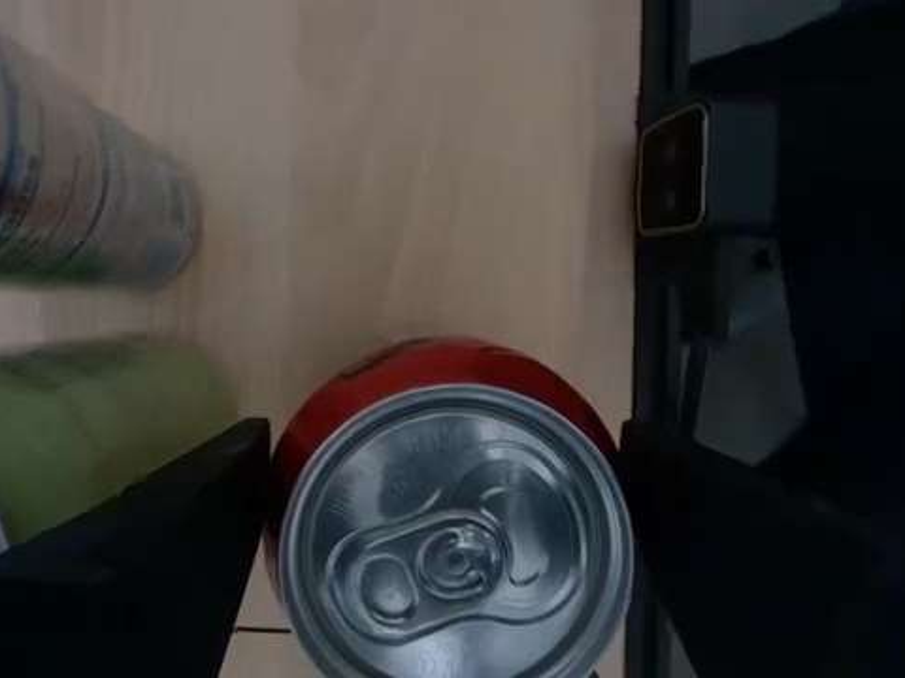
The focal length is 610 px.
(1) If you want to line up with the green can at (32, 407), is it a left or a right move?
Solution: left
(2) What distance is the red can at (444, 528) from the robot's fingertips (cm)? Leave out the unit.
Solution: 1.7
